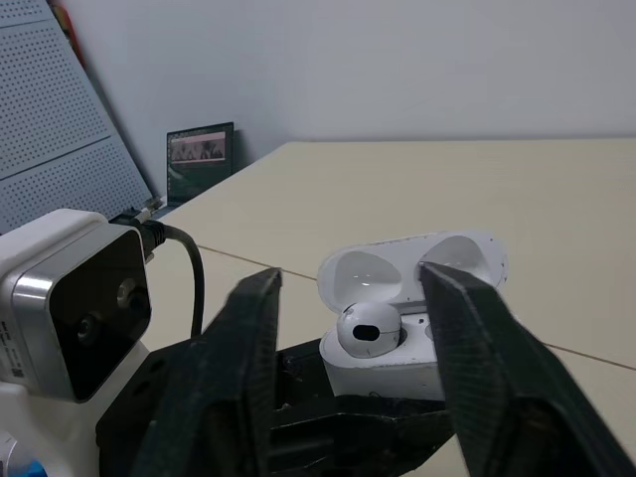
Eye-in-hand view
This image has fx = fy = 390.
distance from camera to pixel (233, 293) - 9 centimetres
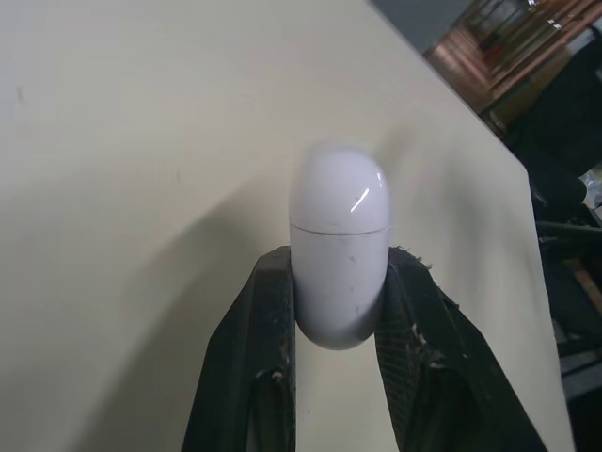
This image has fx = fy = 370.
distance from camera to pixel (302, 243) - 7 centimetres
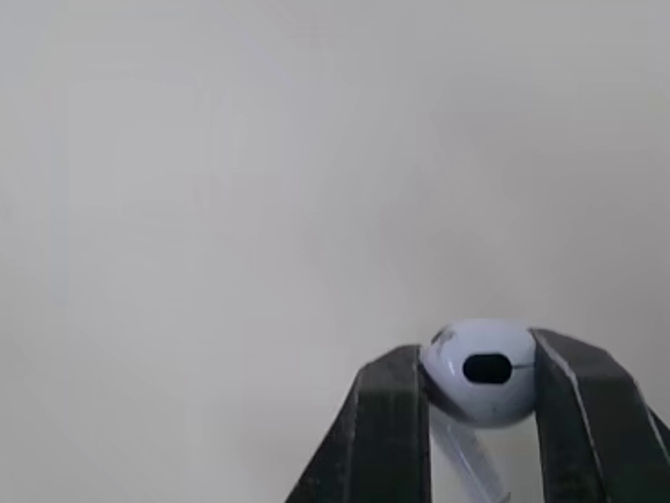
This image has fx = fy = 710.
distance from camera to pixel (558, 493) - 8 centimetres
